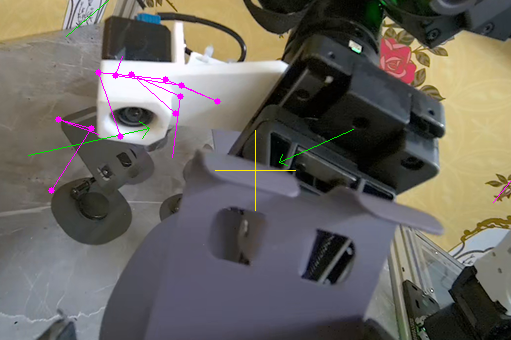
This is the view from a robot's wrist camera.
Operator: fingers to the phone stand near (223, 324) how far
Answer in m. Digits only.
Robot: 0.014
